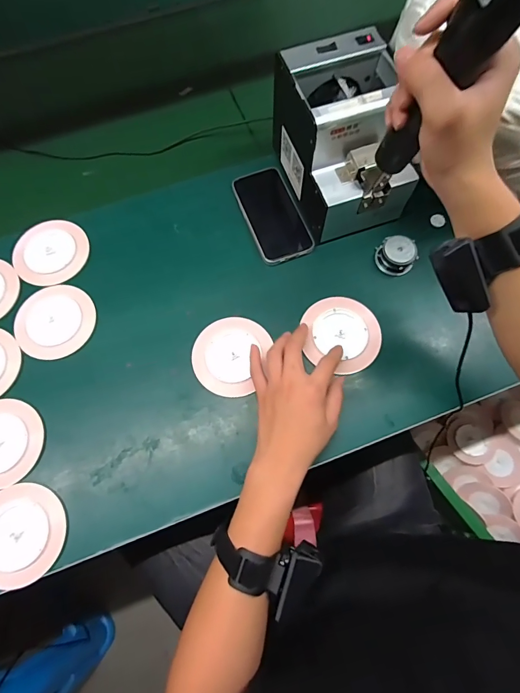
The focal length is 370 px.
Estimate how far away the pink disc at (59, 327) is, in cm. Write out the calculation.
Edges: (13, 323), (95, 323)
Physical span across the line of sight ≈ 10.5 cm
Apparent span = 95 - 13 = 82 px
Distance = focal length * physical span / apparent span = 370 * 10.5 / 82 = 47.4 cm
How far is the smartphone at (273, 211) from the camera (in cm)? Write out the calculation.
Edges: (253, 173), (292, 259)
Physical span across the line of sight ≈ 13.2 cm
Apparent span = sqrt((292 - 253)^2 + (259 - 173)^2) = 94 px
Distance = focal length * physical span / apparent span = 370 * 13.2 / 94 = 52.0 cm
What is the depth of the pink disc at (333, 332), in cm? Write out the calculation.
Edges: (305, 343), (381, 343)
Physical span across the line of sight ≈ 9.6 cm
Apparent span = 381 - 305 = 76 px
Distance = focal length * physical span / apparent span = 370 * 9.6 / 76 = 46.7 cm
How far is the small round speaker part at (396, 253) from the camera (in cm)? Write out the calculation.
Edges: (374, 256), (418, 256)
Physical span across the line of sight ≈ 5.8 cm
Apparent span = 418 - 374 = 44 px
Distance = focal length * physical span / apparent span = 370 * 5.8 / 44 = 48.8 cm
